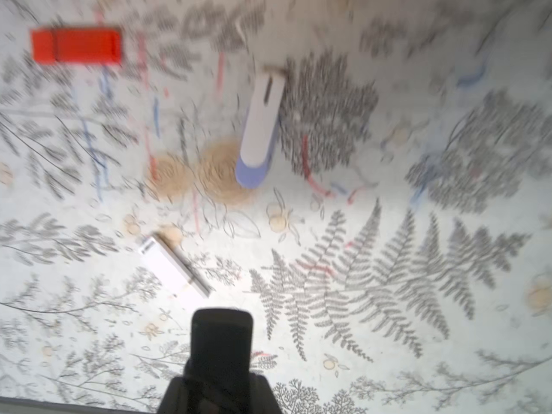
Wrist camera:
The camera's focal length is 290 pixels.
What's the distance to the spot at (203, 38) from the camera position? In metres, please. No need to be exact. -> 0.17m
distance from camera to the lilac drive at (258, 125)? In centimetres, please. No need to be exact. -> 17cm
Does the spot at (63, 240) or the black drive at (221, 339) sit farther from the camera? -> the spot at (63, 240)
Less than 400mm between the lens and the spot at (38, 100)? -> yes
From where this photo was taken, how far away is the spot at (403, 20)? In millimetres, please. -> 171mm
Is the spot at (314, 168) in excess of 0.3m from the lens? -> no
